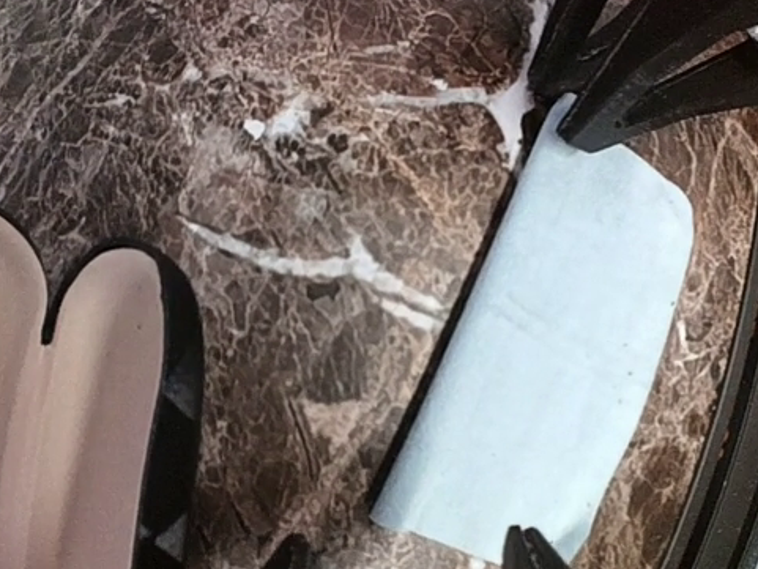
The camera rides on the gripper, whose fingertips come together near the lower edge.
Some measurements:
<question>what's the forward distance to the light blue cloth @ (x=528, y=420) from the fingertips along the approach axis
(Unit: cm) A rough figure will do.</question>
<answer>Roughly 5 cm.</answer>
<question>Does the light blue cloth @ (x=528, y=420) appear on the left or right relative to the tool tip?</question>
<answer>Right.</answer>
